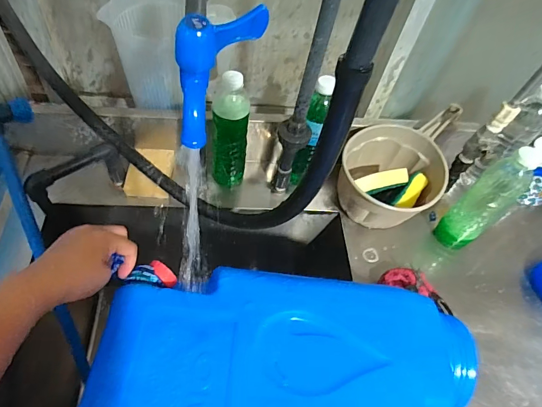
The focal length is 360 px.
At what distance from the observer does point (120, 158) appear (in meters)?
0.62

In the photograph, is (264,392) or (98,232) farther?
(98,232)

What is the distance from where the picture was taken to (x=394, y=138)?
0.69 m

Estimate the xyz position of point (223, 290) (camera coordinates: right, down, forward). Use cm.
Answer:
(-5.3, 9.7, 39.5)

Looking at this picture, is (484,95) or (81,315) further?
(484,95)

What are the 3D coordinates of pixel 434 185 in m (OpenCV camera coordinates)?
(0.273, -0.028, 0.648)

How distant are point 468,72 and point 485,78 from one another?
35mm

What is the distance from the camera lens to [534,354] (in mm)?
586

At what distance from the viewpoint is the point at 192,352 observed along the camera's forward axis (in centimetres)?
33.6

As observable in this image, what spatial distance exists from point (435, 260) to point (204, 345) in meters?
0.49

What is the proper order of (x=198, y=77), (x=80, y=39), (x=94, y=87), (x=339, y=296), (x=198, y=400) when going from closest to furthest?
1. (x=198, y=77)
2. (x=198, y=400)
3. (x=339, y=296)
4. (x=80, y=39)
5. (x=94, y=87)

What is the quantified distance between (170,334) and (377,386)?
203 millimetres

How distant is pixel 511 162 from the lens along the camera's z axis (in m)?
0.56

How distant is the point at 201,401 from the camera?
0.31 metres

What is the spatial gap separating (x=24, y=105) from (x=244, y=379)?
50.0 centimetres

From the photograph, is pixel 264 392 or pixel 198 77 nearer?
pixel 198 77

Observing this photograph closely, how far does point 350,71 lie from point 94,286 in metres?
0.31

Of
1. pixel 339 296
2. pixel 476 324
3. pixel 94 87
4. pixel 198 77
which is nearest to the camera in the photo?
pixel 198 77

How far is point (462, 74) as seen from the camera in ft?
2.45

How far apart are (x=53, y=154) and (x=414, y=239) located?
0.70 meters

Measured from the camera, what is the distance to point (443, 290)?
638 mm

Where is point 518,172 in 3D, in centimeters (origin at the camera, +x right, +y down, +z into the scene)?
(34.4, -4.0, 55.0)
